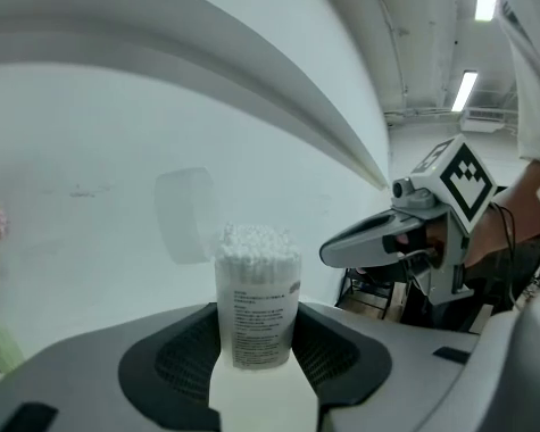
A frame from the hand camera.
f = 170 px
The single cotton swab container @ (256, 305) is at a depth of 3 in.
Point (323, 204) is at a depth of 40 in.
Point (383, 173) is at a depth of 92 in.
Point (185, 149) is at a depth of 15 in.
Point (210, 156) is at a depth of 18 in.
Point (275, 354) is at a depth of 3 in.
